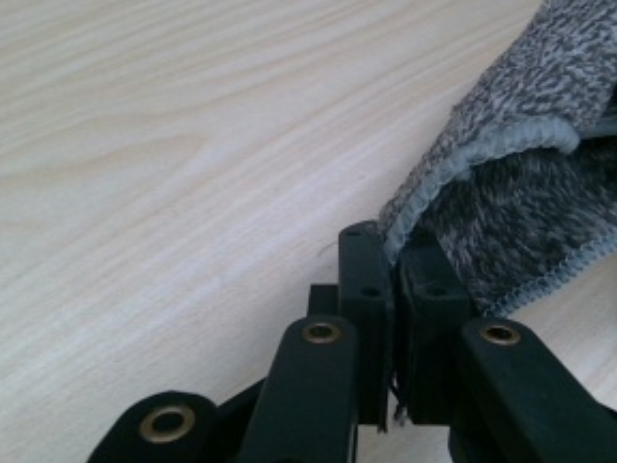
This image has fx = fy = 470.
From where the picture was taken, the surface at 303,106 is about 0.173 m away.
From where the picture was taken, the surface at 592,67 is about 0.088 m away.
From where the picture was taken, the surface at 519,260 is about 0.104 m away.
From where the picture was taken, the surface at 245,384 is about 0.119 m away.
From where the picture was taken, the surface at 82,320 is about 0.127 m away.
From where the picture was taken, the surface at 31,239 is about 0.140 m away.
